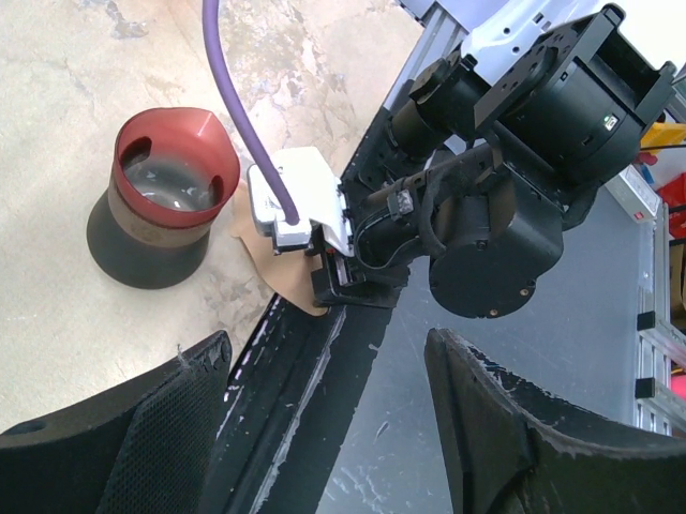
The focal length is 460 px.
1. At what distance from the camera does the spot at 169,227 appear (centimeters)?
28.5 cm
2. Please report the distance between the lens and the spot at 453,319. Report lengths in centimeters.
50.6 cm
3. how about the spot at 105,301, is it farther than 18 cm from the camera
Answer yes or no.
Yes
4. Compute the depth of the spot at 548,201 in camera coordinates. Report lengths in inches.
9.7 in
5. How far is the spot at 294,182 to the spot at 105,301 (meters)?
0.186 m
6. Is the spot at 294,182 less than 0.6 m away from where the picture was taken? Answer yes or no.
Yes
